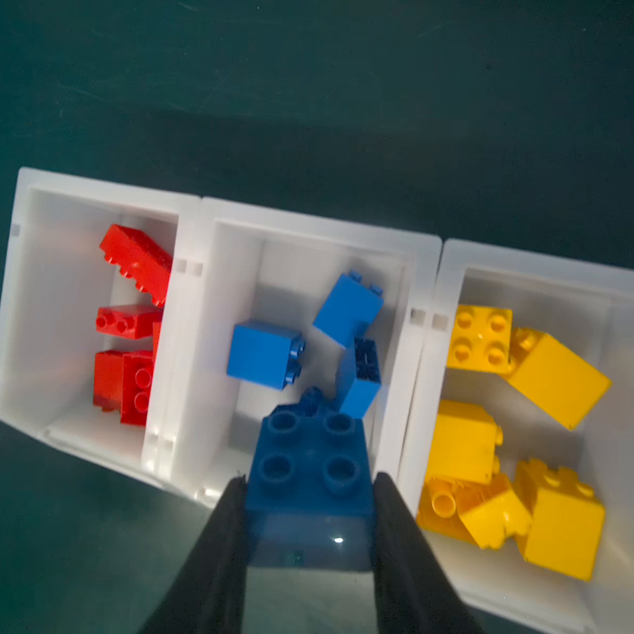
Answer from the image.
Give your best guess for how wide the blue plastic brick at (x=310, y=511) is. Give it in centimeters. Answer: 3.0 cm
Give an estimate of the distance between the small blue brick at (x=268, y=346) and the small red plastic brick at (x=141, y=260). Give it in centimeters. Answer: 10.3 cm
